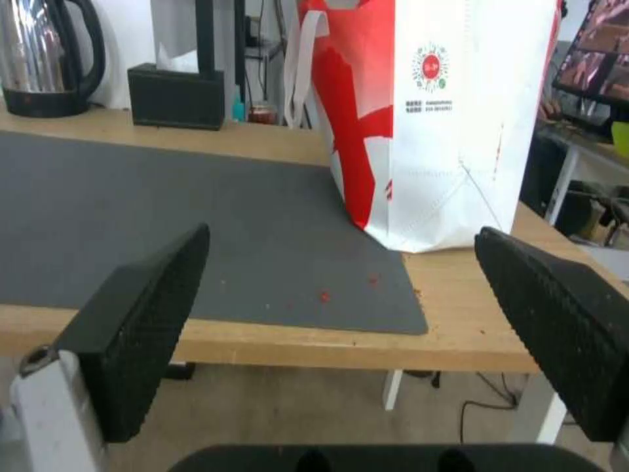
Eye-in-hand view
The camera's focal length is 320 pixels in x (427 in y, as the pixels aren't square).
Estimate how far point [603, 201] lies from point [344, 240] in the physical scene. 198.9 centimetres
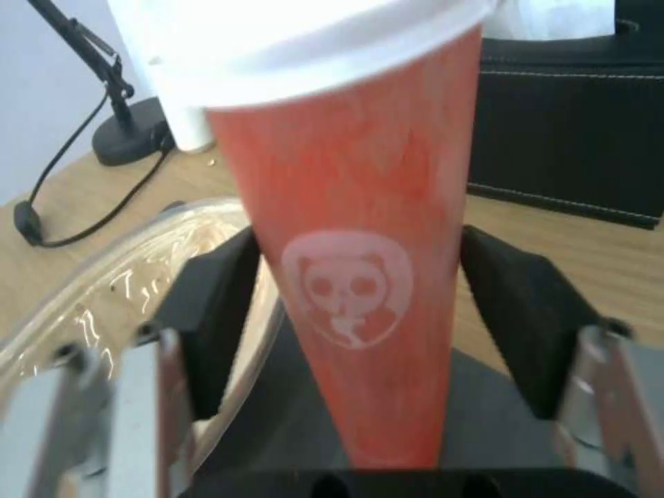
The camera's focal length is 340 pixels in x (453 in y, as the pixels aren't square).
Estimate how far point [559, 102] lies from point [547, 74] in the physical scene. 1.9 centimetres
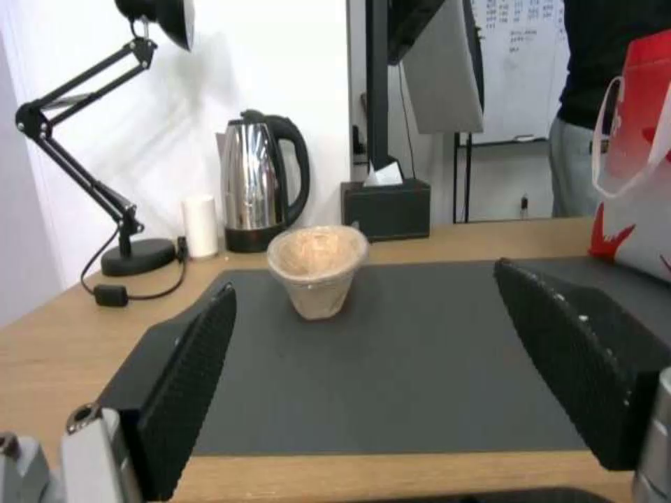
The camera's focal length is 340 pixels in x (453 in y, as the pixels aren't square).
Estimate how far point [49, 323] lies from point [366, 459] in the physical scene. 51.3 centimetres
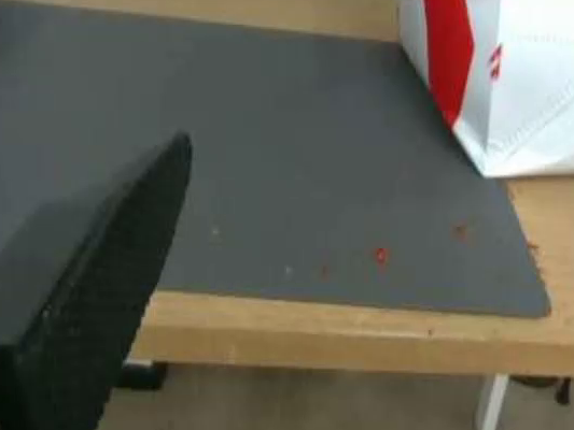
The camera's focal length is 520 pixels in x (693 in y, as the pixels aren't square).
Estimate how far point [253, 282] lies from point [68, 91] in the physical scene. 27.6 centimetres
